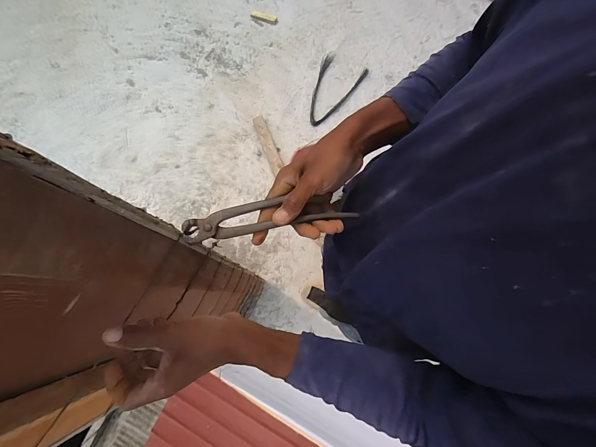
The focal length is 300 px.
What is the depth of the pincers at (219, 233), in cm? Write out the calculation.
Endpoints: (186, 242), (358, 214)
Actual size ≈ 22.4 cm
Apparent size = √((358 − 186)² + (242 − 214)²) = 174 px
Distance = focal length × actual size ÷ apparent size = 300 × 22.4 ÷ 174 = 38.6 cm
